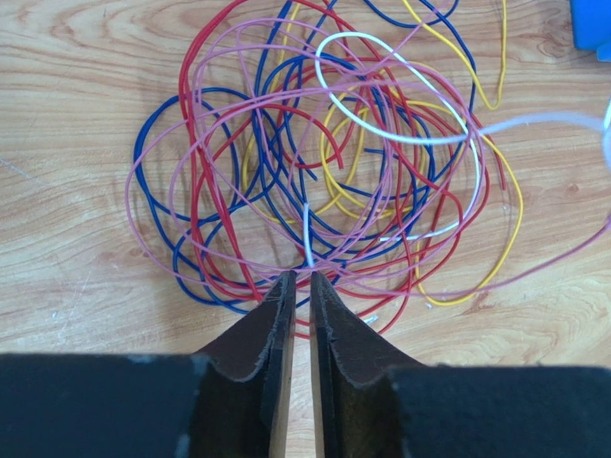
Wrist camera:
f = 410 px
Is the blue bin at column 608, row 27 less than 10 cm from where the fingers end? nope
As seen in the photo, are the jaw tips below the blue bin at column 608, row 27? yep
